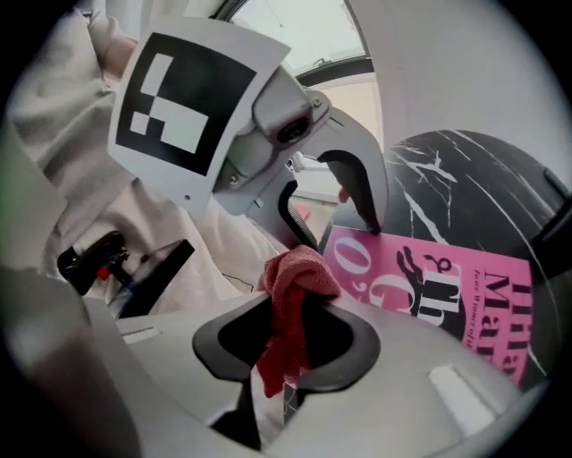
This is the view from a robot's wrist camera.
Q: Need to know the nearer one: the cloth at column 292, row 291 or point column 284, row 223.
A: The nearer one is the cloth at column 292, row 291.
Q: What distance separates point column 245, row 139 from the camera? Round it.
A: Around 8 centimetres.
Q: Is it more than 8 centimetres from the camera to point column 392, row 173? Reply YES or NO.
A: YES.
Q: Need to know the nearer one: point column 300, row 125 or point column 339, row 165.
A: Closer: point column 300, row 125
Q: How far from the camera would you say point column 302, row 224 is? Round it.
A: 13 centimetres, roughly.
